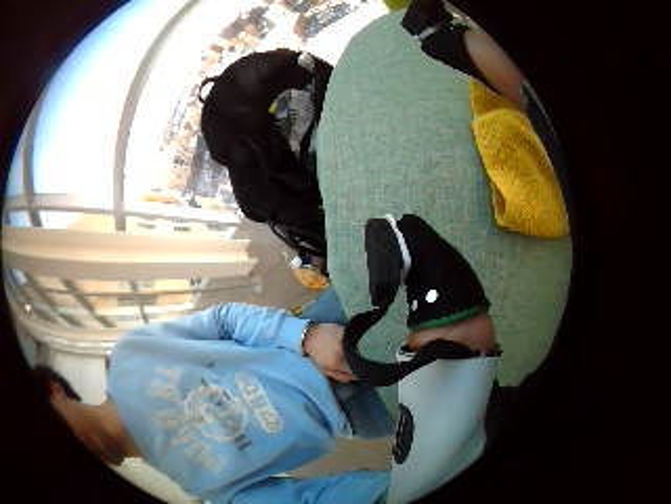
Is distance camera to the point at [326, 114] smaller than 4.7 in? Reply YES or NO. NO
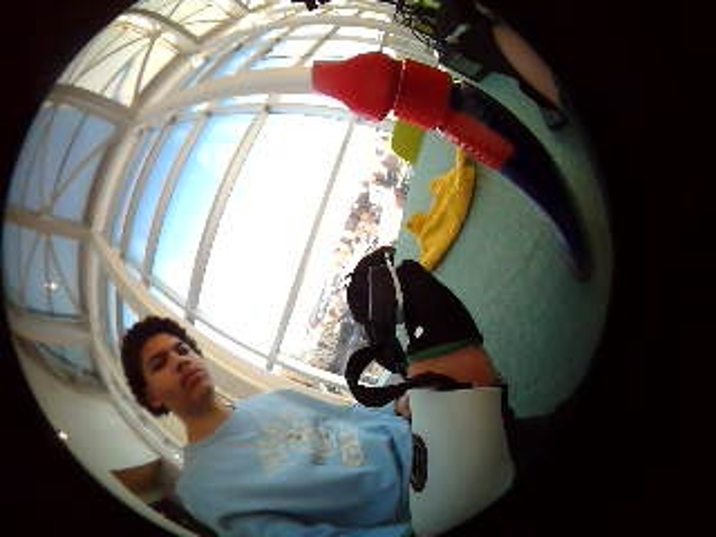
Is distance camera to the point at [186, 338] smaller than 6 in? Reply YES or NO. NO
